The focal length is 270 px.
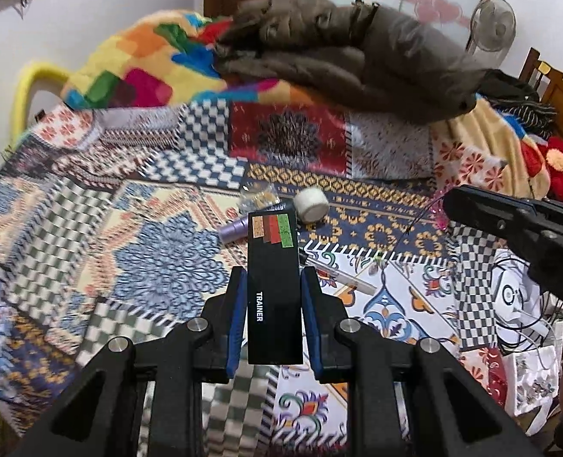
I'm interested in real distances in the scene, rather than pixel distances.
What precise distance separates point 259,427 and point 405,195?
1.119 feet

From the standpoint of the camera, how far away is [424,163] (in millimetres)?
394

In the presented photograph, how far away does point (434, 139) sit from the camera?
39.1 centimetres

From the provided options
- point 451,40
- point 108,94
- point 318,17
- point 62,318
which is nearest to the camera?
point 62,318

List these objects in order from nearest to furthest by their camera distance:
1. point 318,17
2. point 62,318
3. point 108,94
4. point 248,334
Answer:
point 248,334 → point 62,318 → point 318,17 → point 108,94

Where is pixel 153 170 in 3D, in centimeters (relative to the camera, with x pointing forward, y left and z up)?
(34.3, 18.5, 8.1)

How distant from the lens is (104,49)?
457mm

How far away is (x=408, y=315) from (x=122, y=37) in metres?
0.84

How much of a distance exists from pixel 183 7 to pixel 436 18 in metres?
2.19

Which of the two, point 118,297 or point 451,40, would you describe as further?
point 451,40

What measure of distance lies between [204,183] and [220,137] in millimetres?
142

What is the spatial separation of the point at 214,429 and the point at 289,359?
0.15 metres

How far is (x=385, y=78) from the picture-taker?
0.33m

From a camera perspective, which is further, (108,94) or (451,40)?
(108,94)

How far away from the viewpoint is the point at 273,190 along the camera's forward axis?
33.0cm

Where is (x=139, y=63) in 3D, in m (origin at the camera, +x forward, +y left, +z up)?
(0.457, 0.326, 0.372)

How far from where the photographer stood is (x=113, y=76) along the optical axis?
44.8 cm

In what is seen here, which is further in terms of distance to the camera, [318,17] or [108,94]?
[108,94]

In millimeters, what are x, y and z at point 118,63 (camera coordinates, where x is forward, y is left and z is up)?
(448, 388, 383)

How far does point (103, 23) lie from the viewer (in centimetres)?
89.4

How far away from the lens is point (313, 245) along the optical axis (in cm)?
29.1

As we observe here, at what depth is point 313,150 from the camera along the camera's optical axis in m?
0.43

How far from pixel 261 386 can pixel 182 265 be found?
144 mm
